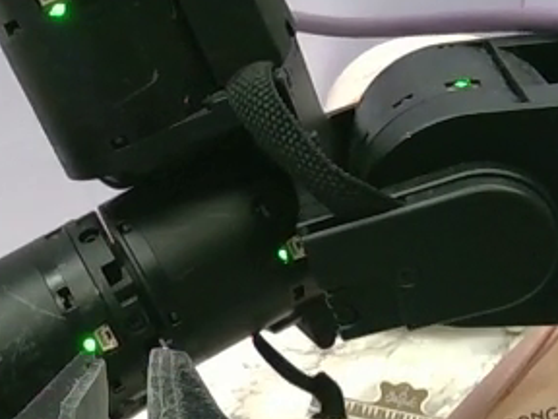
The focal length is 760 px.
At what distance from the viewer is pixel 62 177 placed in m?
0.70

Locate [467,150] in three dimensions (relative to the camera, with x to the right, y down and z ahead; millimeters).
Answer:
(42, -13, 182)

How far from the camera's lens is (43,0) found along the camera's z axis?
0.587 feet

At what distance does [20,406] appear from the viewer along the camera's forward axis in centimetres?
19.0

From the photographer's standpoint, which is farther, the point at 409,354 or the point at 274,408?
the point at 409,354

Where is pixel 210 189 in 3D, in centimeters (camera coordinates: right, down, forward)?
(-1.9, -0.5, 20.9)

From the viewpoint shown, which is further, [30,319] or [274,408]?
[274,408]

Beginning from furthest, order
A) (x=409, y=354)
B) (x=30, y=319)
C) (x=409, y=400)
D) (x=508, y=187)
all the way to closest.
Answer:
(x=409, y=354), (x=409, y=400), (x=30, y=319), (x=508, y=187)

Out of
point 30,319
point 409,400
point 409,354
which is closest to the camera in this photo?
point 30,319

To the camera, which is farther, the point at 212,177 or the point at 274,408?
the point at 274,408

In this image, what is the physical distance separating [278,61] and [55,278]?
81mm

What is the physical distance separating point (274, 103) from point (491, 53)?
2.63 inches

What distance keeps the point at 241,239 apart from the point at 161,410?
102 mm

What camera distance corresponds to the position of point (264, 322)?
219 millimetres

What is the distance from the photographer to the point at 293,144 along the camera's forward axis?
18.7cm

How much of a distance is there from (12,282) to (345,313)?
0.09 m

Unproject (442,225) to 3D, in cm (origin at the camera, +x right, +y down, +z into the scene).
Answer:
(3.6, 0.4, 17.7)

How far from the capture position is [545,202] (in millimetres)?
177

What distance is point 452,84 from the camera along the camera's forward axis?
0.20 metres

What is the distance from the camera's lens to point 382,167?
0.609 feet

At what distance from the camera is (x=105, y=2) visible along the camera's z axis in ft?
0.59

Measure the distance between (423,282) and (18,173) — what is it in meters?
0.56
